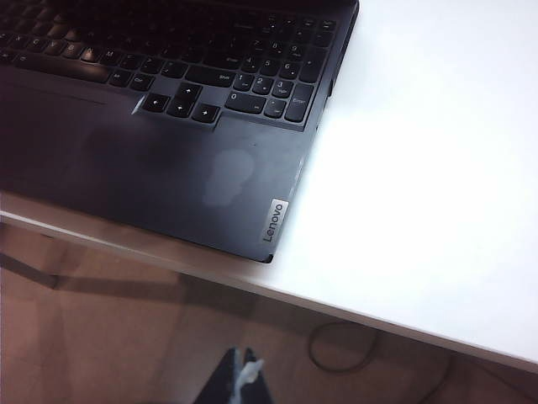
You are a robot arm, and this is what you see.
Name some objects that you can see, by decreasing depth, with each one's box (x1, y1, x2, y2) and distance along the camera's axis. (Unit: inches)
- black cable: [308, 322, 379, 374]; 36.5 in
- black cable: [417, 352, 454, 404]; 34.0 in
- black Lenovo laptop: [0, 0, 359, 262]; 11.0 in

